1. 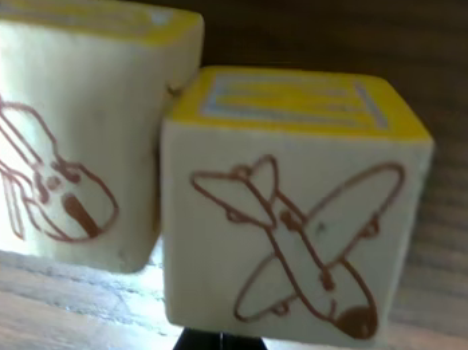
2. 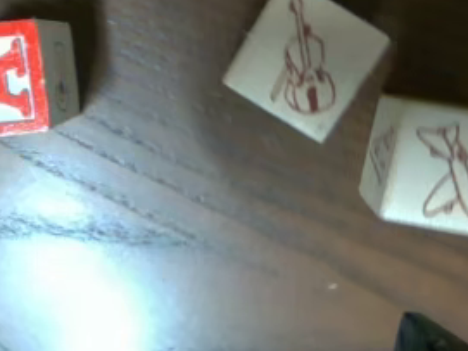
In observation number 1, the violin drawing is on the left.
